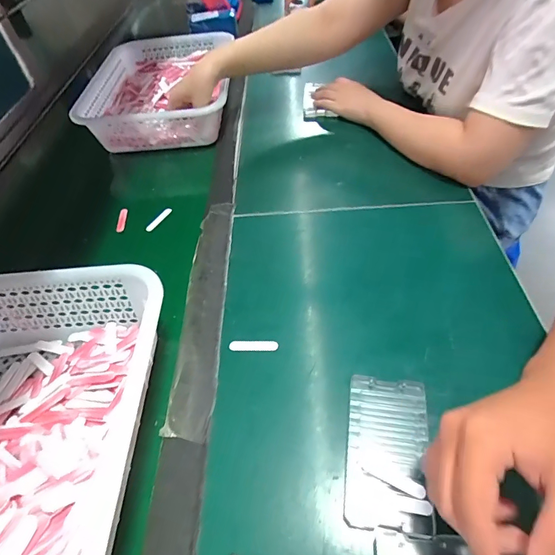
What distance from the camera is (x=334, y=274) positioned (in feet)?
1.53

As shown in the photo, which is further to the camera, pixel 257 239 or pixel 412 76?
pixel 412 76

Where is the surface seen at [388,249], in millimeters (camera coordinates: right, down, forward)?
(144, -36, 492)

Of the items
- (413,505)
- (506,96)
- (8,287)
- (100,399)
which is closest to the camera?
(413,505)

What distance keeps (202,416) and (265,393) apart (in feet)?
0.21

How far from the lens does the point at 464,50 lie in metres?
0.57

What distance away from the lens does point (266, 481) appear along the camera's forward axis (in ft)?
1.08

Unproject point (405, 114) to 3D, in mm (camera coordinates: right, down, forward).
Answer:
(211, -269, 624)

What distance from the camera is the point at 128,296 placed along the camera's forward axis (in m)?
0.42

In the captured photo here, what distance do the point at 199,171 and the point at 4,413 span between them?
1.599 feet

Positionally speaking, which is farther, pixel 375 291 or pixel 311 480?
pixel 375 291

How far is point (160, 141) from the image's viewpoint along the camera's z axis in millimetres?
684

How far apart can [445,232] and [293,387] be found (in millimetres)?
300

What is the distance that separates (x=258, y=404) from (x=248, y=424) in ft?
0.07

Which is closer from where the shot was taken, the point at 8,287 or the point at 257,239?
the point at 8,287

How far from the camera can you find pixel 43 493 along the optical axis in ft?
0.94

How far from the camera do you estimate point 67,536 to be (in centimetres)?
26.9

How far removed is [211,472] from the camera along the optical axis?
33.4 centimetres

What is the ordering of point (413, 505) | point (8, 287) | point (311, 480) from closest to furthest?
point (413, 505) → point (311, 480) → point (8, 287)

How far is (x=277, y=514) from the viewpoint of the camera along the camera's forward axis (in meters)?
0.31

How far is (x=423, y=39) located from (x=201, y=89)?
39.9 centimetres

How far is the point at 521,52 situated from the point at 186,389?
0.56m

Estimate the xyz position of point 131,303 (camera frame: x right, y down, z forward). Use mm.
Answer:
(-160, 29, 423)
